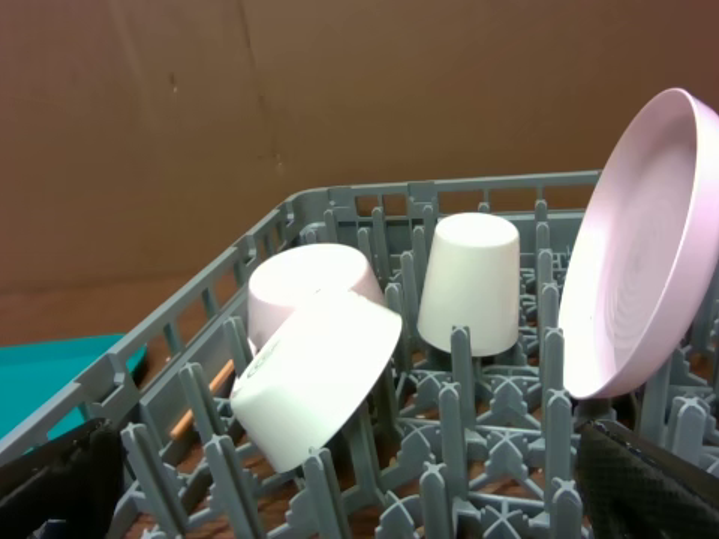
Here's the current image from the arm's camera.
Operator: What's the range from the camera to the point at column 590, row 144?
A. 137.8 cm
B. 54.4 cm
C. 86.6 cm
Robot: B
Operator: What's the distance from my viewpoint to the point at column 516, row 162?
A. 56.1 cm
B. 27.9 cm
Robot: A
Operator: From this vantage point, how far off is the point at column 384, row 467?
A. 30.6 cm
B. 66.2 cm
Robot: A
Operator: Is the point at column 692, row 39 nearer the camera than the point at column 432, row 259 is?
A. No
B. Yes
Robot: A
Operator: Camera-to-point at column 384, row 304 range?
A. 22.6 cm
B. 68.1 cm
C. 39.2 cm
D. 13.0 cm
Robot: C
